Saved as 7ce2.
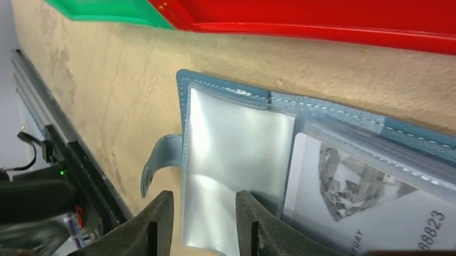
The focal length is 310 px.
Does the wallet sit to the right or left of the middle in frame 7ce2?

Right

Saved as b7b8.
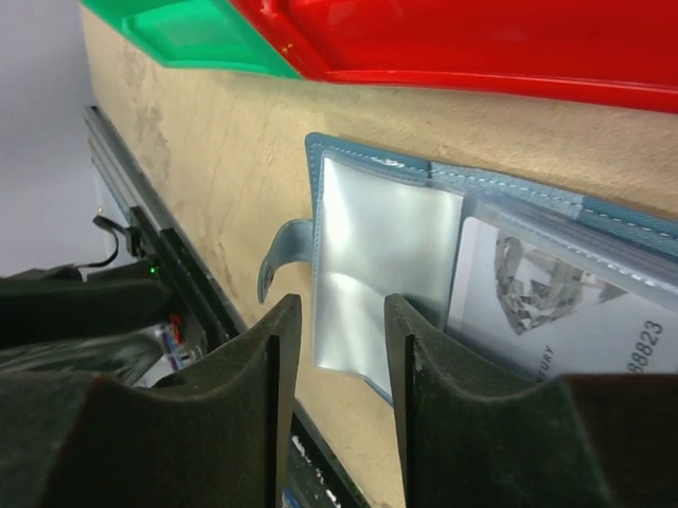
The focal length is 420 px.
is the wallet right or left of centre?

Right

